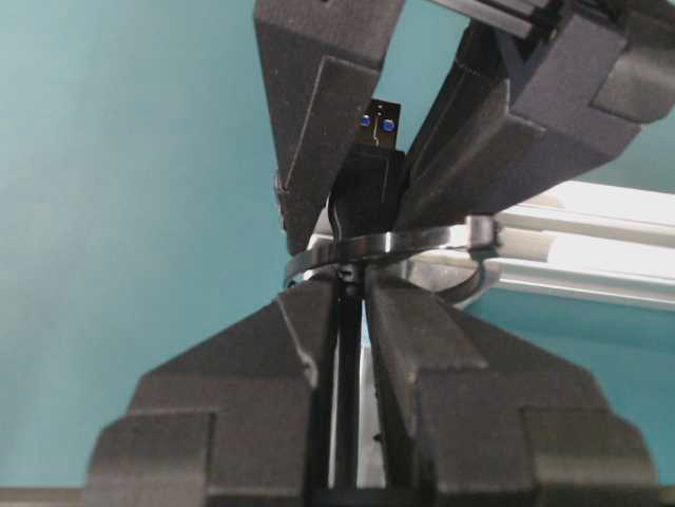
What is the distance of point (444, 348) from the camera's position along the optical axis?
0.295 feet

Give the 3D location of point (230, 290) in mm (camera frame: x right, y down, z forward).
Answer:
(-33, 9, 217)

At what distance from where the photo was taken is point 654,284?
201 mm

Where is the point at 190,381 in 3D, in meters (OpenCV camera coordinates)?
(-0.016, 0.014, 0.078)

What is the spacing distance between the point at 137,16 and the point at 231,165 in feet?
0.215

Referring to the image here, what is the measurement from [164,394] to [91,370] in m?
0.143

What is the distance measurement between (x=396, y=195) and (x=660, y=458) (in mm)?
134

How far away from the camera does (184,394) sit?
7.6cm

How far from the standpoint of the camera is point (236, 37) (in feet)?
0.791

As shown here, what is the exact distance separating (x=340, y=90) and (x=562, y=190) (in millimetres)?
128

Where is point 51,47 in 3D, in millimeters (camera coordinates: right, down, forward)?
(-97, -74, 235)

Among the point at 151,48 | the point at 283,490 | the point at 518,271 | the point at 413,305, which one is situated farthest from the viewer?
the point at 151,48

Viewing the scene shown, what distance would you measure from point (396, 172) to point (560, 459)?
9.4 cm

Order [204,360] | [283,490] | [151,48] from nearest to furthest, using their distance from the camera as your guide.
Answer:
[283,490], [204,360], [151,48]

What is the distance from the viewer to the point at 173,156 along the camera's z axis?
0.228 metres

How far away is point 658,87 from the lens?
0.094 meters

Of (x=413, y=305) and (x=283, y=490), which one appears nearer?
(x=283, y=490)

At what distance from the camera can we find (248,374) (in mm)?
81

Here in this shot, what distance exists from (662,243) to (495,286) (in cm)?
5.1

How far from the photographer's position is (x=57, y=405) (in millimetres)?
204

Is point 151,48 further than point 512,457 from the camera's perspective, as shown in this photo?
Yes

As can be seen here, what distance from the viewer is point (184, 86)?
235 millimetres

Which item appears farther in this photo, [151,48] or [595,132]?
[151,48]
